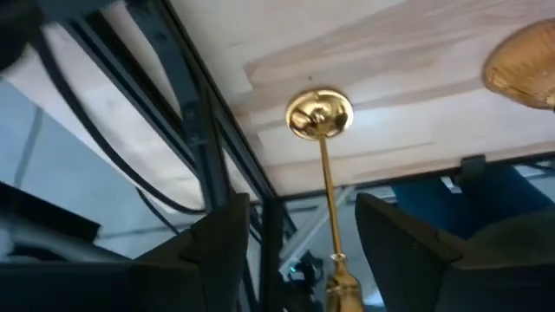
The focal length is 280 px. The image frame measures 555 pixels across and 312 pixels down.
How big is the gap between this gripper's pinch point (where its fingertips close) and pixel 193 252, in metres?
0.056

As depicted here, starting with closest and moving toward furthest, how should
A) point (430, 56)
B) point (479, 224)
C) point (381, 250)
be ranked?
point (381, 250) → point (430, 56) → point (479, 224)

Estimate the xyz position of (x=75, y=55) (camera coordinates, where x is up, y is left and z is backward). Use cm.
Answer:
(9.2, 18.0, -24.6)

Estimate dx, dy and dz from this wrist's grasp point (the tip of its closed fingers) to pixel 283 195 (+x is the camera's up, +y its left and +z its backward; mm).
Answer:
(-34, 5, -299)

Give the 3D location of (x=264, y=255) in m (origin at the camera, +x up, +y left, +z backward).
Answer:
(-0.119, 0.018, -0.347)

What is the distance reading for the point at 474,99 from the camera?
11.53 inches

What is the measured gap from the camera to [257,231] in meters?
0.371

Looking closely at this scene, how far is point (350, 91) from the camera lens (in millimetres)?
287

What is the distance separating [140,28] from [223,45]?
0.216 ft

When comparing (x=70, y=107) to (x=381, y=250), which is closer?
(x=381, y=250)

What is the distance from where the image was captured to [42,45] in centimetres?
23.9

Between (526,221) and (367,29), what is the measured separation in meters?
0.625

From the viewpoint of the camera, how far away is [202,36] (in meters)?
0.240

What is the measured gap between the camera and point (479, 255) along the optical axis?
0.061 meters

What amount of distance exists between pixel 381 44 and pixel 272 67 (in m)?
0.099

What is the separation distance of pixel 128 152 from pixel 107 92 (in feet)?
0.297

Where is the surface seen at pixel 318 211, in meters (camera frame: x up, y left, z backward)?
(-0.072, -0.053, -0.381)

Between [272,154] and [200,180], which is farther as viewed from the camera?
[272,154]

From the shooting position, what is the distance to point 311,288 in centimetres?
54.2

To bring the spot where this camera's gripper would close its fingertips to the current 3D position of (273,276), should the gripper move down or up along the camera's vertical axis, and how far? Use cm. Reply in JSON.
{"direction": "down", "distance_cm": 12.0}

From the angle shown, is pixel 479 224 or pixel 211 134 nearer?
pixel 211 134

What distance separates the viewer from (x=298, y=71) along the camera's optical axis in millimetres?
268

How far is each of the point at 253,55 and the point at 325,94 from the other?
0.264 feet

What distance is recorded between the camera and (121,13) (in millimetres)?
217

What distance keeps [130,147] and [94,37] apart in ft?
0.484

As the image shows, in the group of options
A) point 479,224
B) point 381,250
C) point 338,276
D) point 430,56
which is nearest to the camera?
point 381,250

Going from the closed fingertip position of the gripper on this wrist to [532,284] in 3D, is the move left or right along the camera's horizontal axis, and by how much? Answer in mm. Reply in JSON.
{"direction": "right", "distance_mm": 26}
